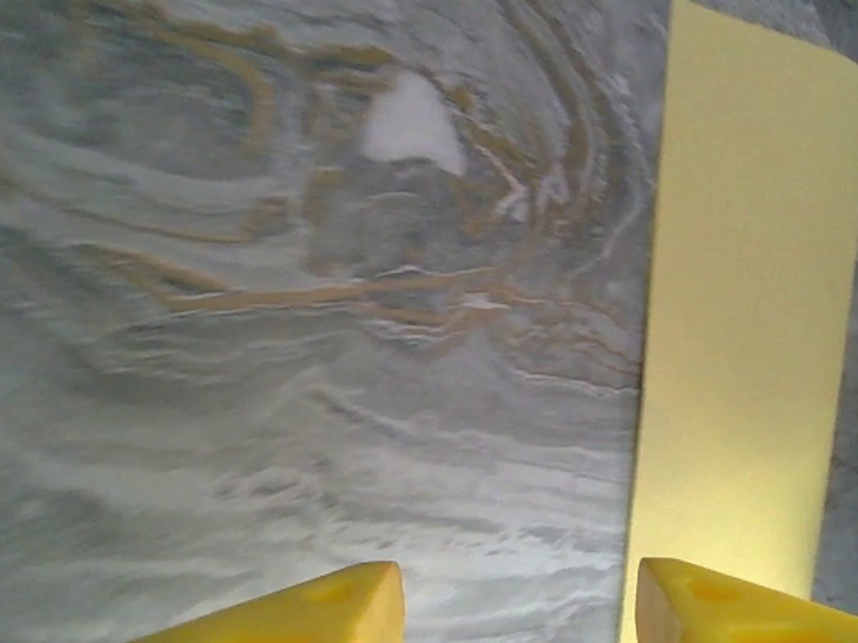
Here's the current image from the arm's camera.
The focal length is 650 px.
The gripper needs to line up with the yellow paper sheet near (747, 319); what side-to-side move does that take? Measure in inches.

right: 2.7 inches

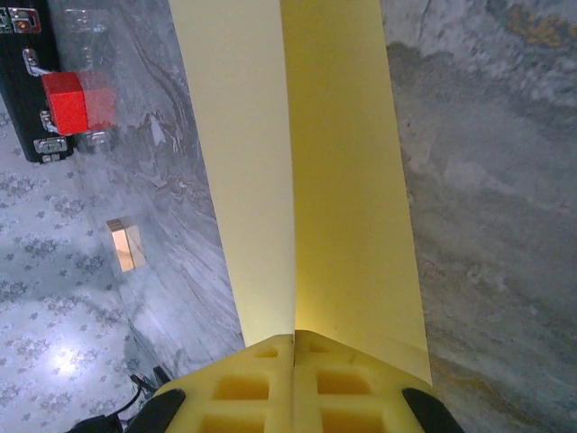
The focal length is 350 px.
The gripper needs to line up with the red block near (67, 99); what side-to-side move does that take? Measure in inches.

left: 8.9 inches

